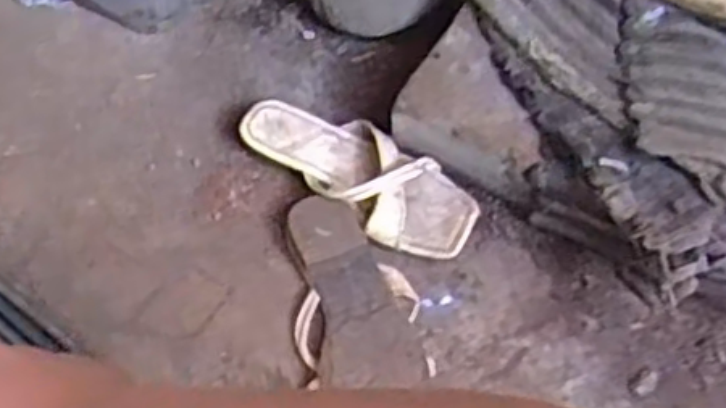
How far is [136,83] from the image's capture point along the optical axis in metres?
1.006

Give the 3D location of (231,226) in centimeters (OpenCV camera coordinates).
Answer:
(-12.6, 2.2, 91.3)

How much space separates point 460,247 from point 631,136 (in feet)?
0.570

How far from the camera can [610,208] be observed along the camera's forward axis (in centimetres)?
82.7

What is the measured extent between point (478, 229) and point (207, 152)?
0.276 metres

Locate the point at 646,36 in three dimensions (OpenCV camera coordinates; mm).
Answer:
(254, -153, 912)

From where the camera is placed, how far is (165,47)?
40.69 inches

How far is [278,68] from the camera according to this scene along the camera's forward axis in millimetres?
1031

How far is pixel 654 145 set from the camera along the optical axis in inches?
33.17

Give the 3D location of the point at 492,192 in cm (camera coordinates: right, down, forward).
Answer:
(11.8, -1.1, 91.1)

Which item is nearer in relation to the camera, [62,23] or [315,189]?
[315,189]

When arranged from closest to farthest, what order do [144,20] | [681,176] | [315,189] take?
[681,176], [315,189], [144,20]

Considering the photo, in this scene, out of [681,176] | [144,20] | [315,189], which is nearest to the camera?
[681,176]

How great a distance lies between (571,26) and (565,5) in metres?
0.026

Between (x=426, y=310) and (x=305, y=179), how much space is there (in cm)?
16.9

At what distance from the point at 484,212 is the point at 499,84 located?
0.118 metres

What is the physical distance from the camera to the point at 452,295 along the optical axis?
0.879m

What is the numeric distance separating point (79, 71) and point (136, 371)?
363 millimetres

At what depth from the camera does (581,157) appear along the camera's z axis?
2.788ft

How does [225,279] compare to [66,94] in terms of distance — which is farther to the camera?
[66,94]

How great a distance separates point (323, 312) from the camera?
0.849 m

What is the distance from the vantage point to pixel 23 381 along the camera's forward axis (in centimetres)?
36.9

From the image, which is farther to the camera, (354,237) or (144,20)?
(144,20)
